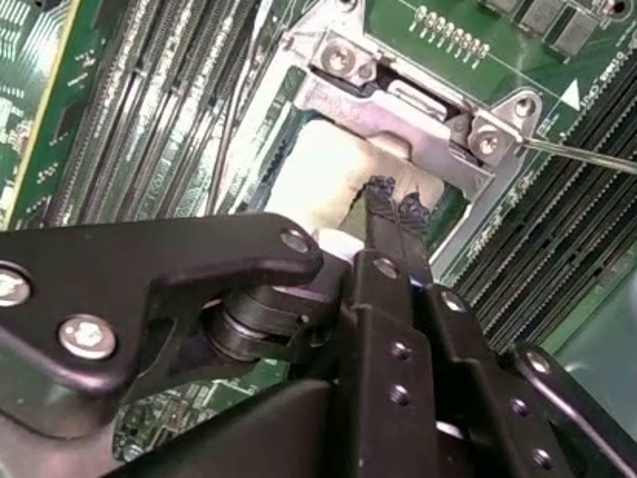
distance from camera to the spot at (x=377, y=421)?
2.9 inches
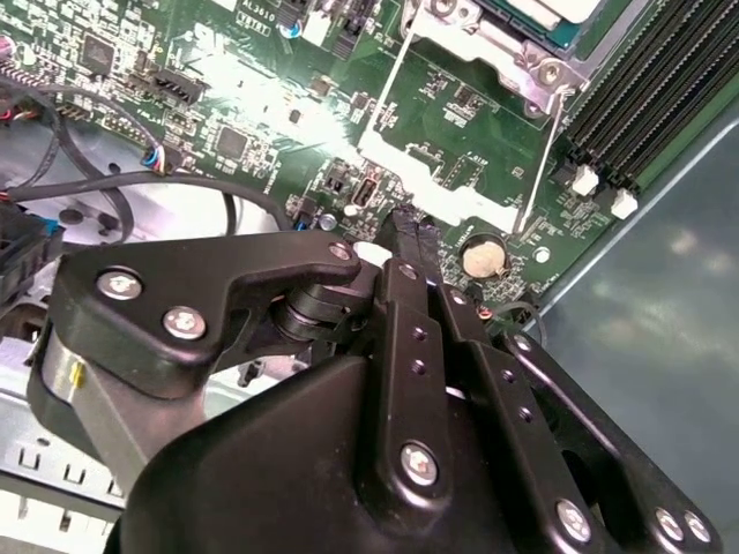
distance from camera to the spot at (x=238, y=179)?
8.0 inches
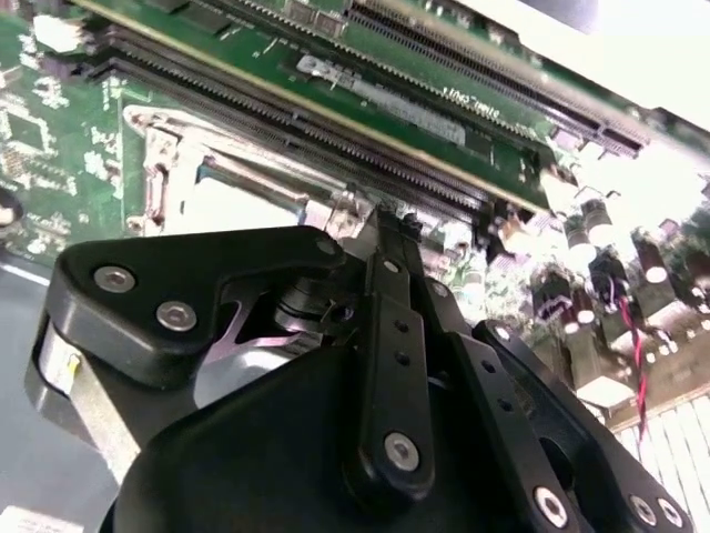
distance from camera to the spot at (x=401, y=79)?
5.0 inches
